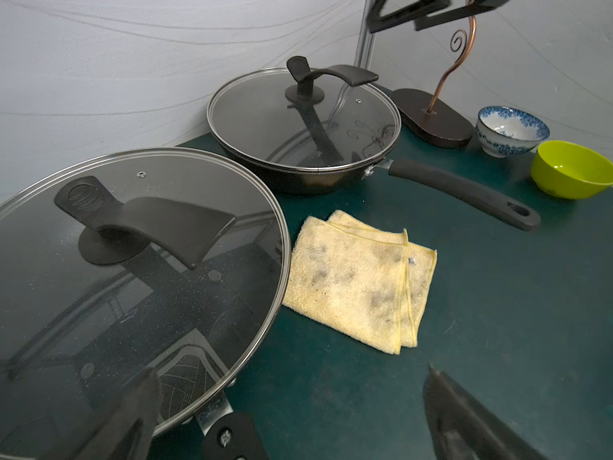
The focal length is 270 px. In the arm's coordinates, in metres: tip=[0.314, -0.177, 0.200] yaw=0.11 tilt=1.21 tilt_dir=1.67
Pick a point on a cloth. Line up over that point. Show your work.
Cloth: at (361, 275)
Where the gripper would land: (286, 452)
Gap right in the picture ≈ 0.091 m
Gap up in the picture ≈ 0.166 m
Picture right, in the arm's axes = (cos(yaw), sin(yaw)) = (cos(0.11), sin(0.11)) = (0.994, 0.110)
Picture up, in the arm's axes = (-sin(yaw), cos(yaw)) = (-0.110, 0.994)
Move = gap right × picture right + gap up × picture up = 0.091 × (0.994, 0.110) + 0.166 × (-0.110, 0.994) = (0.072, 0.175) m
Goal = tip + move = (0.314, -0.177) + (0.072, 0.175) = (0.386, -0.002) m
Distance to move = √(0.072² + 0.175²) = 0.189 m
Lined up to begin with (within 0.02 m)? 0.189 ≥ 0.02, so no
